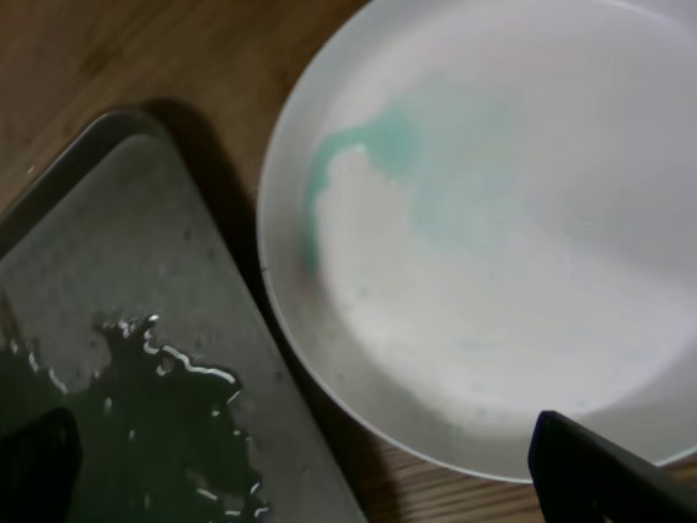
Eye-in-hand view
the spot at pixel (x=269, y=329) vs the spot at pixel (x=506, y=358) nearer camera = the spot at pixel (x=506, y=358)
the spot at pixel (x=205, y=440) distance to camera = 26.2 centimetres
depth to the spot at pixel (x=516, y=34) = 18.4 centimetres
the spot at pixel (x=205, y=440)–the spot at pixel (x=494, y=456) distance = 15.8 centimetres
the spot at pixel (x=13, y=439) distance to camera = 7.1 centimetres
the spot at pixel (x=494, y=456) distance to camera = 19.1 centimetres
measured depth of the spot at pixel (x=533, y=225) = 19.0 centimetres
direct distance the spot at pixel (x=506, y=358)–the spot at pixel (x=269, y=329) = 11.1 centimetres
